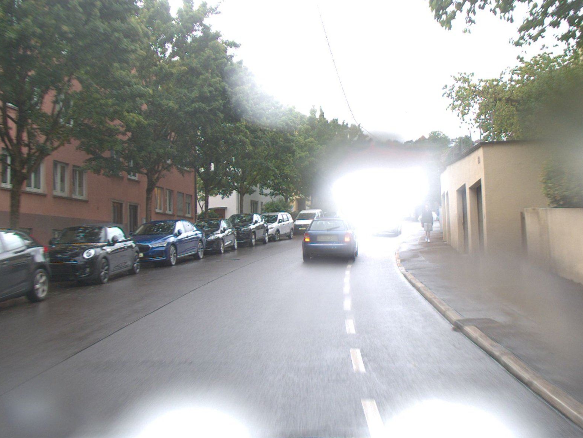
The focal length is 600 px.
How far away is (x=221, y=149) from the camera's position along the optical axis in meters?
31.8

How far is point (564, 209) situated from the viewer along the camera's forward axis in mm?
11956

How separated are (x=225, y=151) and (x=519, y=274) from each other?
2107cm

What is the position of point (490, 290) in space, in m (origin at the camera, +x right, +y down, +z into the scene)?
(3.74, 1.28, 11.22)

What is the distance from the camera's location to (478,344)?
24.1 ft

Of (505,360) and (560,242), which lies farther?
(560,242)

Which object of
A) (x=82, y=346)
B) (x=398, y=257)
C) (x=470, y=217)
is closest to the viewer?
(x=82, y=346)

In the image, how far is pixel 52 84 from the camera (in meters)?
15.4

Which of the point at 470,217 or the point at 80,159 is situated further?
the point at 80,159

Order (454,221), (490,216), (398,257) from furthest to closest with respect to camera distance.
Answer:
(454,221)
(398,257)
(490,216)

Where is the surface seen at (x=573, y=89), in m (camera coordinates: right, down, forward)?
(5.33, -2.34, 11.22)

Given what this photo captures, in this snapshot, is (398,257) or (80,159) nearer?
(398,257)

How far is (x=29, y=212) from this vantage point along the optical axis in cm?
2338

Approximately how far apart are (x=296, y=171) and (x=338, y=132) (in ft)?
60.0

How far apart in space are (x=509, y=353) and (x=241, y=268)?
38.4ft

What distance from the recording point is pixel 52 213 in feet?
81.5

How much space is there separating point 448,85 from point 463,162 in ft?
18.5

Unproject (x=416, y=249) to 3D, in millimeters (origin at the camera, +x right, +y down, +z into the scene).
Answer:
(5194, 1225, 24920)

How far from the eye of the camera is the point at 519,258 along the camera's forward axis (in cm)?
1617

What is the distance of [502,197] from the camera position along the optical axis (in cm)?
1631

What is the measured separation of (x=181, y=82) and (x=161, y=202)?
1236cm

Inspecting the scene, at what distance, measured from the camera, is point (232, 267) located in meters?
18.1

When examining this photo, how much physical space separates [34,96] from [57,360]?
51.1 ft
